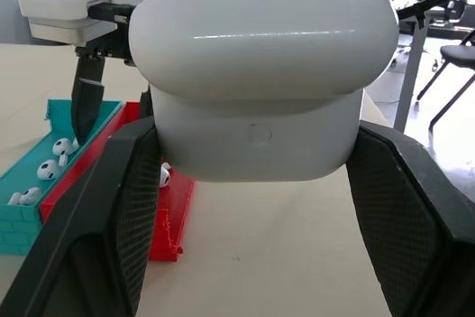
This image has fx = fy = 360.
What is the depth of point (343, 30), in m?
0.069
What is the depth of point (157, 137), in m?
0.090
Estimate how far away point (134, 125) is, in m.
0.092
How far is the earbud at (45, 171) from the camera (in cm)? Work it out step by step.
True span ≈ 1.8 cm
Edges: (38, 175), (58, 165)
Span in pixels = √((58 - 38)² + (175 - 165)²) = 22 px
Depth = focal length · true span / span in pixels = 360 · 1.8 / 22 = 29.5 cm
